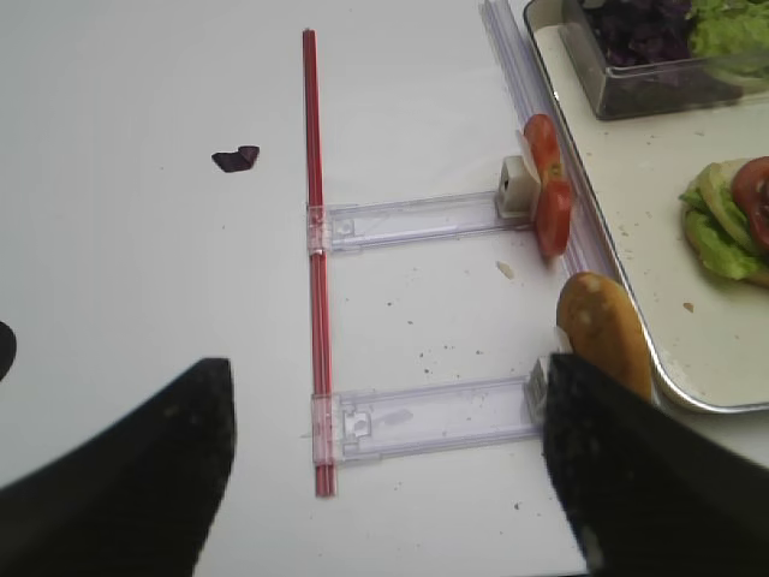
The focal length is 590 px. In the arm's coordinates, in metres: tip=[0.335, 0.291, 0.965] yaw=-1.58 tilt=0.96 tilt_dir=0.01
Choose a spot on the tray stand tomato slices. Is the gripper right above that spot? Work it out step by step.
Tray stand tomato slices: pixel (547, 198)
Where the gripper would land: (398, 547)
Offset right in the picture ~ 0.093 m
Offset up in the picture ~ 0.180 m
Picture right, in the arm's axes = (cos(yaw), sin(yaw)) = (cos(-1.58), sin(-1.58)) = (-0.009, -1.000)
Picture up, in the arm's axes = (-sin(yaw), cos(yaw)) = (1.000, -0.009)
Move = offset right * picture right + offset up * picture up = 0.093 * (-0.009, -1.000) + 0.180 * (1.000, -0.009) = (0.179, -0.095) m
Target = tip + move = (0.335, 0.291) + (0.179, -0.095) = (0.514, 0.196) m
Distance to move = sqrt(0.179**2 + (-0.095)**2) = 0.203 m
Lined up (within 0.02 m)? 0.203 >= 0.02, so no
